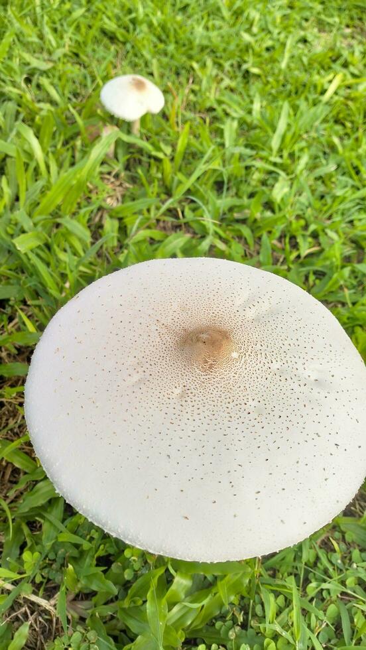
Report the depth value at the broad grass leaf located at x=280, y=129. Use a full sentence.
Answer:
The broad grass leaf located at x=280, y=129 appears at a camera distance of 72.1 cm.
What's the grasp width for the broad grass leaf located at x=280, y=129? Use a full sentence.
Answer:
The breadth of the broad grass leaf located at x=280, y=129 is about 0.9 cm.
